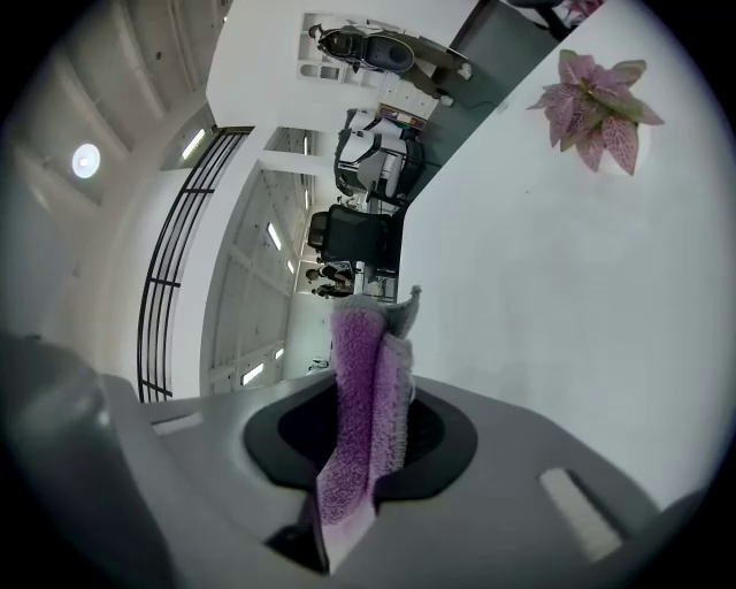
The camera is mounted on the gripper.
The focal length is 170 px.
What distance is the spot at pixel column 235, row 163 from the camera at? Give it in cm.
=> I'd estimate 200.9 centimetres.
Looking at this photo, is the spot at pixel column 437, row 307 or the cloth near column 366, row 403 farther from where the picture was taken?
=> Probably the spot at pixel column 437, row 307.
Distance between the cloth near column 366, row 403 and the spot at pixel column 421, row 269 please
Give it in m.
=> Around 0.305 metres, point to point.
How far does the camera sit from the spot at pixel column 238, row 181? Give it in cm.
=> Around 200.6 centimetres.
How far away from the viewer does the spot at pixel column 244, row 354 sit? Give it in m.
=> It's about 3.209 metres away.
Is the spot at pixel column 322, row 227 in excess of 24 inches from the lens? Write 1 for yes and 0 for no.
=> 1
